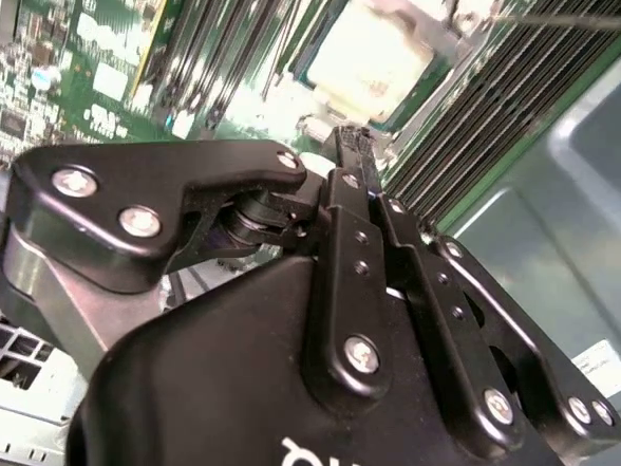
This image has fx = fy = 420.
**What distance separates the thin locking lever at (578, 22) from the surface at (338, 376)? In centimetres, please. Just the number.**
18.2

**How far does the camera sit from the surface at (556, 316)? In centimetres, please. Just the number.**
15.3

**How far does the camera sit from the cpu at (367, 53)? In centimetres, please. Just the number.**
17.1

